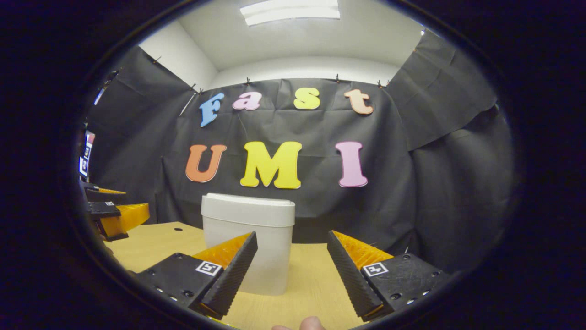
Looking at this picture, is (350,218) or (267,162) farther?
(267,162)

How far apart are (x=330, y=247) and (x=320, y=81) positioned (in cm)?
124.2

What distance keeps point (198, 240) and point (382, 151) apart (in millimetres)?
1164

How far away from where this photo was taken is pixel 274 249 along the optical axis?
0.237 m

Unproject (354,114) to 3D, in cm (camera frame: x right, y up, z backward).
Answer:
(38.9, 41.9, -84.9)

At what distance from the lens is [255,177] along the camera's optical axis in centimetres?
81.2

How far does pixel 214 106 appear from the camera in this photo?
0.965 metres

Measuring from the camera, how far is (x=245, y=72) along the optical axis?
1439mm

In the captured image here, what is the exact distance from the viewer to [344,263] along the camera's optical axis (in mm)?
88

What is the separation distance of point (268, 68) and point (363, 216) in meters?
2.034

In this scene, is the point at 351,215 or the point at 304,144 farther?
the point at 304,144

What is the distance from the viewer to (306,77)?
39.88 inches

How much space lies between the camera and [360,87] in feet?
2.901

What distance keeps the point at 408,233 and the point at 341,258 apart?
930mm

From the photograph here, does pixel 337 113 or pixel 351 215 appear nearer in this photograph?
pixel 351 215

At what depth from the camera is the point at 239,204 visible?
0.239m

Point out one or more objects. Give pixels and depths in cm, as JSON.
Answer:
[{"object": "bin", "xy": [268, 250], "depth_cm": 23.5}]

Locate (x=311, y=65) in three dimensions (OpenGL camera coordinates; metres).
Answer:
(0.190, 1.437, -1.329)
